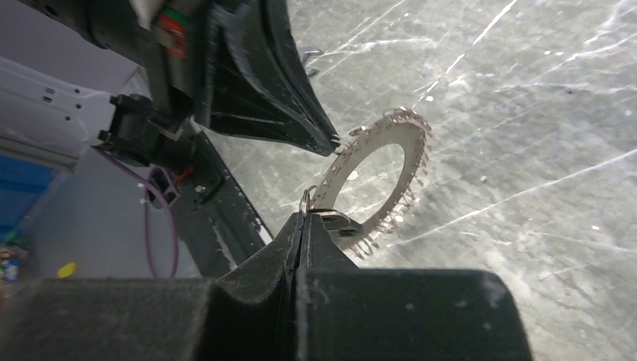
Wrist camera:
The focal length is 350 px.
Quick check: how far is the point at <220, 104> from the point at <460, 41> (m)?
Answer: About 0.324 metres
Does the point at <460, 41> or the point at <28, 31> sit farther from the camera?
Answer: The point at <28, 31>
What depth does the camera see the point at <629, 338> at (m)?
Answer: About 0.270 metres
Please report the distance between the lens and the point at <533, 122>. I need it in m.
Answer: About 0.342 metres
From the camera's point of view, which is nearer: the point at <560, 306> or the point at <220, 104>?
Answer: The point at <220, 104>
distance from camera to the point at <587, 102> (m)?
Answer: About 0.325 metres
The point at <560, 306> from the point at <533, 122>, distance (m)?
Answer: About 0.172 metres
